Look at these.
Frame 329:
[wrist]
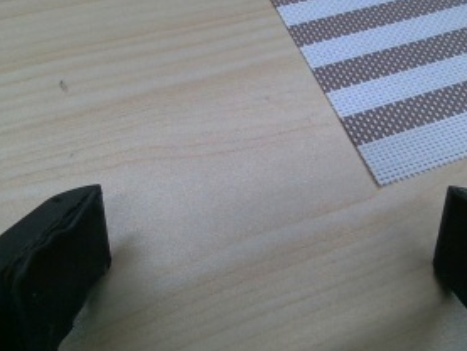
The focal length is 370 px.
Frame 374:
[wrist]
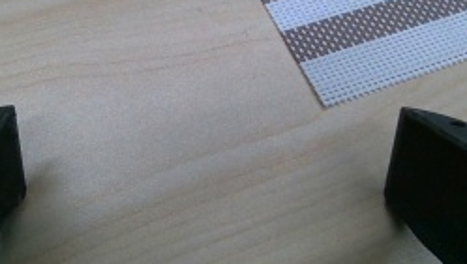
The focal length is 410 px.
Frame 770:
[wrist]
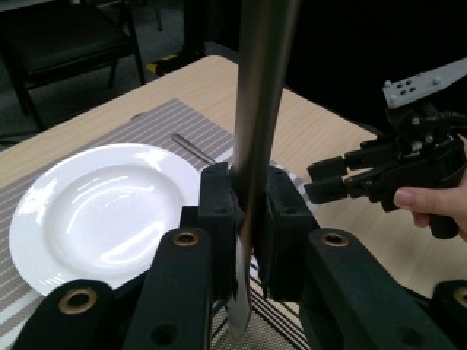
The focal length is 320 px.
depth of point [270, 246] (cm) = 8
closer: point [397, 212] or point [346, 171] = point [346, 171]
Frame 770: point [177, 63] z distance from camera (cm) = 170
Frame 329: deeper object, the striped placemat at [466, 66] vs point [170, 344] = striped placemat at [466, 66]
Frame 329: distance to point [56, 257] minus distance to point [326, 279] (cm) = -3
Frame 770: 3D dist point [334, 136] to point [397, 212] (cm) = 15
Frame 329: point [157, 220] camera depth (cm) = 10
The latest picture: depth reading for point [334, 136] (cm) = 52
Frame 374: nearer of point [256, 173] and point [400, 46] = point [256, 173]
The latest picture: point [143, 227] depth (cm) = 36
